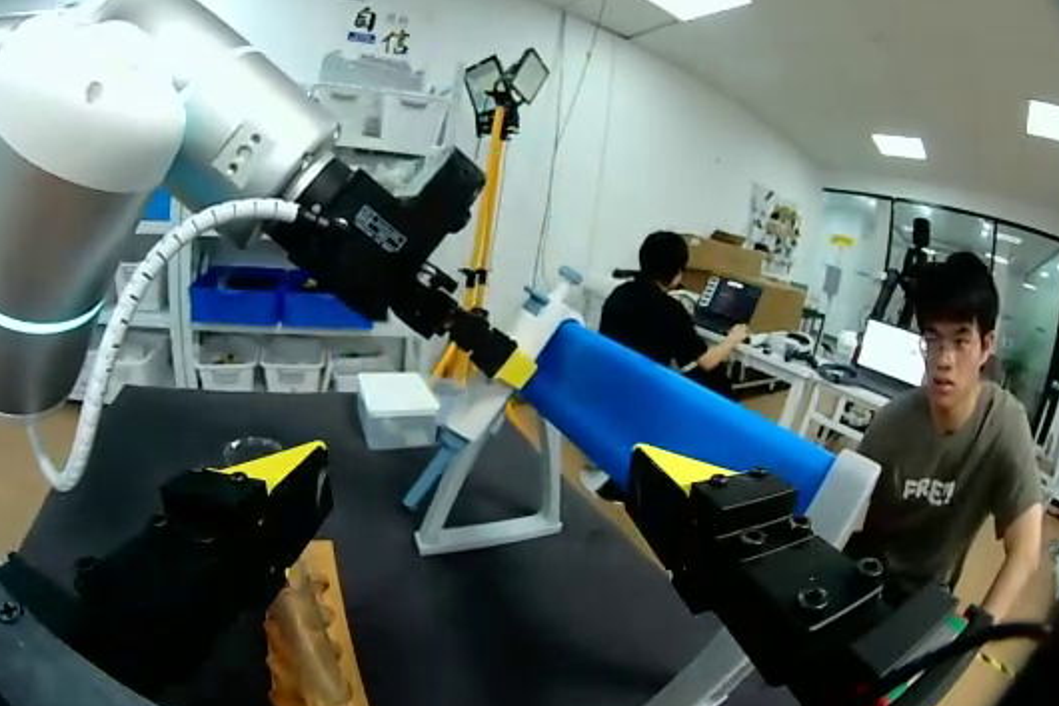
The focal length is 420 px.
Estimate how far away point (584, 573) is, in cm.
36.2
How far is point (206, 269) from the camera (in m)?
1.874
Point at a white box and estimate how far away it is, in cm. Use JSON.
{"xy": [396, 403], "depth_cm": 57.3}
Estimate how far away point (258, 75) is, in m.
0.176
